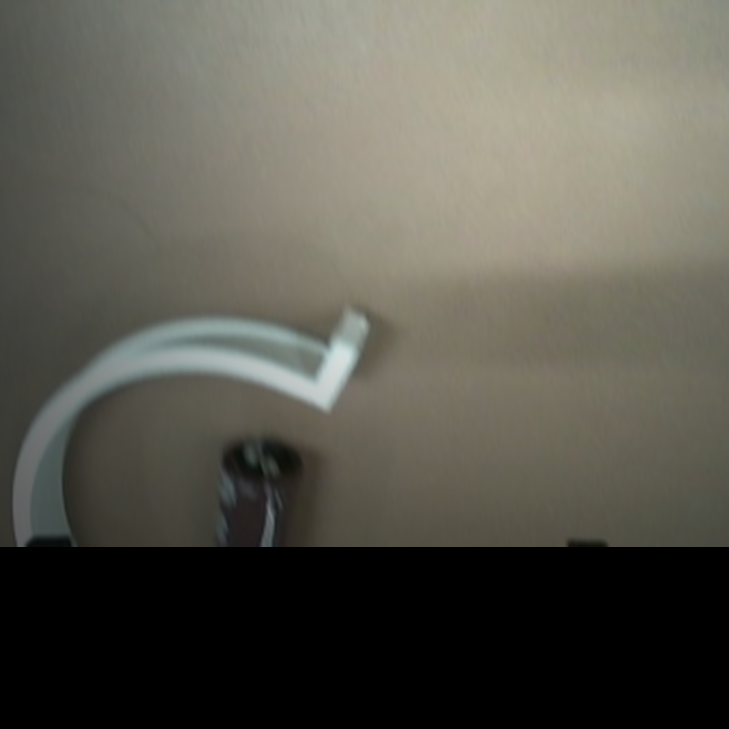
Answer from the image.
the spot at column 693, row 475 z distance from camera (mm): 292
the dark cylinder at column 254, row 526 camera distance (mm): 293
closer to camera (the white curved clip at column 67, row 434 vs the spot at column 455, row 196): spot at column 455, row 196
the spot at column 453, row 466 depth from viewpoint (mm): 304
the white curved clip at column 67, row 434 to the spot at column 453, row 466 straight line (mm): 147
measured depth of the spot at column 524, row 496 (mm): 303
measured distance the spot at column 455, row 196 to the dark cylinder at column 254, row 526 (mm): 135
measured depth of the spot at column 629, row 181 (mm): 263
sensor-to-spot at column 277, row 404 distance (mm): 306
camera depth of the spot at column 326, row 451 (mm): 309
